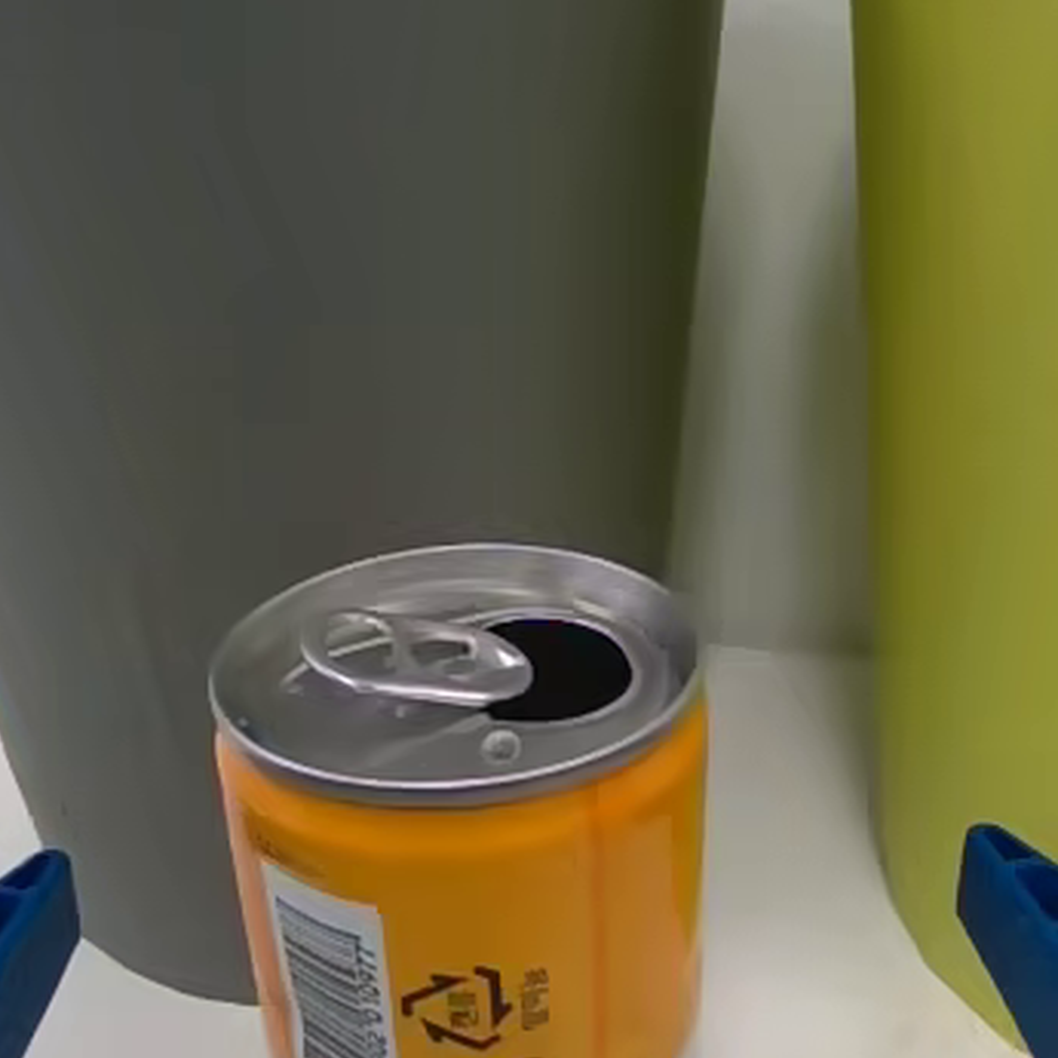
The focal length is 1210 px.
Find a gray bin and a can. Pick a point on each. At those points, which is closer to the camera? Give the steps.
Gray bin: at (157, 210), depth ~ 17.8 cm
Can: at (470, 860), depth ~ 11.0 cm
Depths: 11.0 < 17.8
Closer: can
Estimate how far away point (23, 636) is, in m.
0.23
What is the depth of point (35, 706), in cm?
24.6
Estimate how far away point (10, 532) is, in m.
0.22
